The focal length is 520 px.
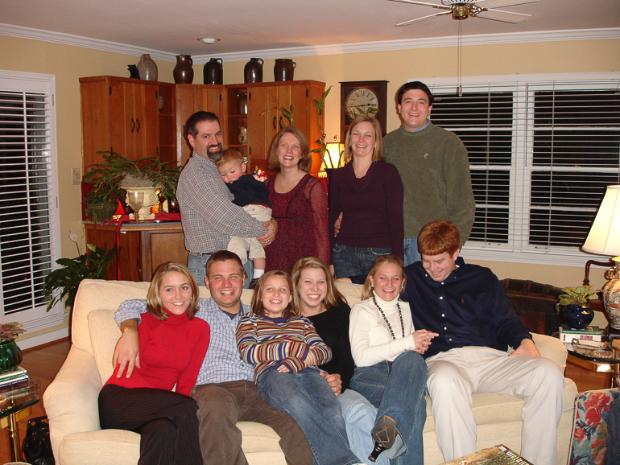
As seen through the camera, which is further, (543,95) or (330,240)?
(543,95)

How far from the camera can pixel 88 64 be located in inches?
204

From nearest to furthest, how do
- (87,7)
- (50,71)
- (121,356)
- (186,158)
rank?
(121,356) < (87,7) < (50,71) < (186,158)

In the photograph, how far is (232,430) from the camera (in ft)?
6.58

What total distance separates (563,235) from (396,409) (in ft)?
12.3

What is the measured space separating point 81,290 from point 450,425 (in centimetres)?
180

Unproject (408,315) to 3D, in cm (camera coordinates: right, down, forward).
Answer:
(48, 41, 258)

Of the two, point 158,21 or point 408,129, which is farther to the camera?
point 158,21

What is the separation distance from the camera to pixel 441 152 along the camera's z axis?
2.86 meters

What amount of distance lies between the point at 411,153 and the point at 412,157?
25mm

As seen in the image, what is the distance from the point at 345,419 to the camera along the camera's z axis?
7.25 ft

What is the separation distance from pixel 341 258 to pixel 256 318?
673 millimetres

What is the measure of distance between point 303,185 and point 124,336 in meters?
1.22

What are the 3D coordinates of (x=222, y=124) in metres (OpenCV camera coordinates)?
(-0.99, -1.22, 5.93)

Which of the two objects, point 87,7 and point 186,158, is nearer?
point 87,7

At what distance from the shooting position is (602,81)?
477cm

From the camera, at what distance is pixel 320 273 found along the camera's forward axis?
99.8 inches

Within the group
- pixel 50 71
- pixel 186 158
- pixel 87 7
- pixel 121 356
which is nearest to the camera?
pixel 121 356

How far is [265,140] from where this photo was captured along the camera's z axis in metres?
5.72

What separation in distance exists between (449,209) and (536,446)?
126 centimetres

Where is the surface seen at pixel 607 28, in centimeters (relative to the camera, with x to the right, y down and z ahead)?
(263, -180, 463)

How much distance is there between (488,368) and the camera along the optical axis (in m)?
2.45

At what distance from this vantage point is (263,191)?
9.63 ft
